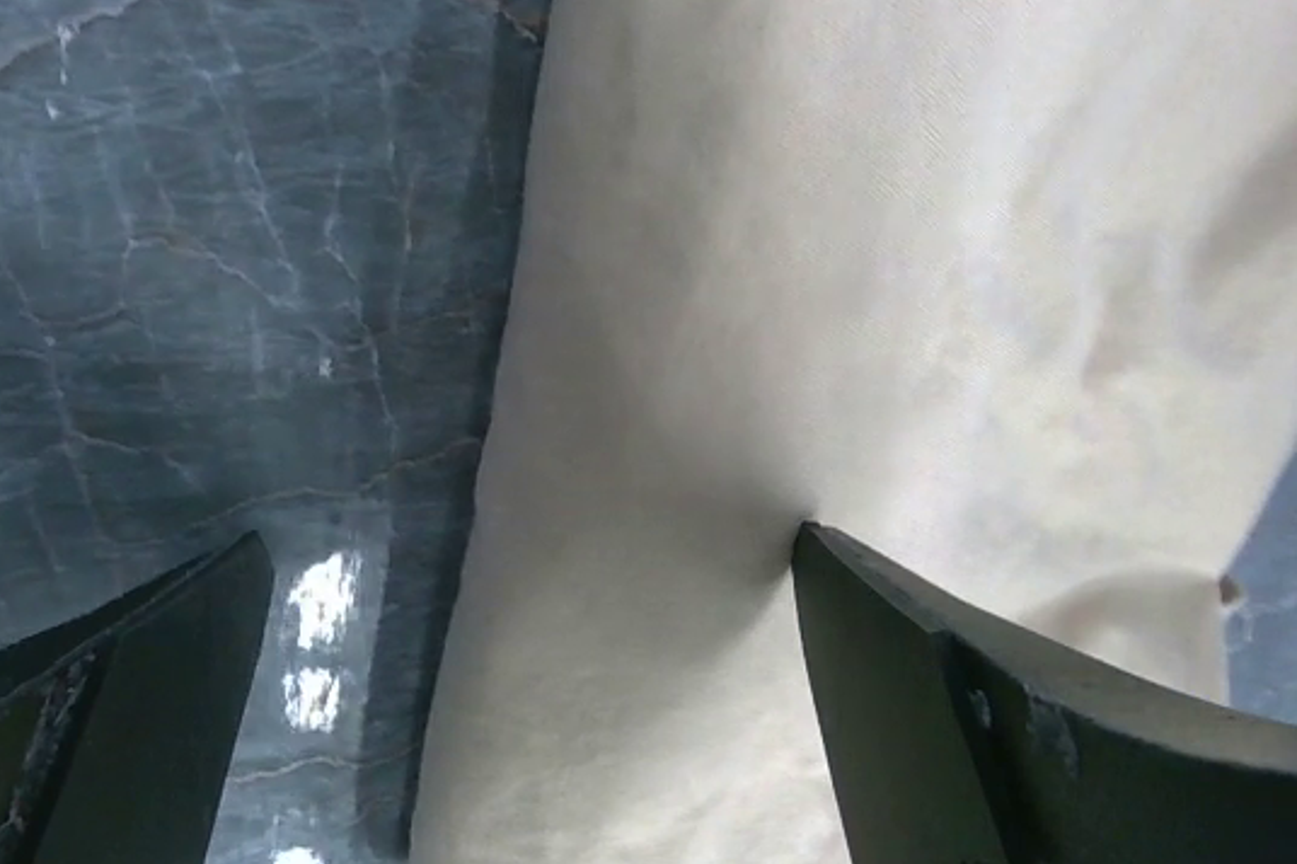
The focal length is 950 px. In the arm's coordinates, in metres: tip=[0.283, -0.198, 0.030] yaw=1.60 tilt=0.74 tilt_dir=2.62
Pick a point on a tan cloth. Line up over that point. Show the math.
Tan cloth: at (913, 226)
Where the gripper would land: (525, 554)
Error right in the picture ≈ 0.061 m
Error up in the picture ≈ 0.049 m
Picture right, in the arm's axes = (cos(yaw), sin(yaw)) = (cos(1.60), sin(1.60)) = (-0.029, 1.000)
Picture up, in the arm's axes = (-sin(yaw), cos(yaw)) = (-1.000, -0.029)
Move = error right · picture right + error up · picture up = 0.061 · (-0.029, 1.000) + 0.049 · (-1.000, -0.029) = (-0.051, 0.060) m
Target = tip + move = (0.283, -0.198) + (-0.051, 0.060) = (0.232, -0.138) m
Length of the move = √((-0.051)² + 0.060²) = 0.079 m
Lined up before moving (within 0.02 m)? 0.079 ≥ 0.02, so no
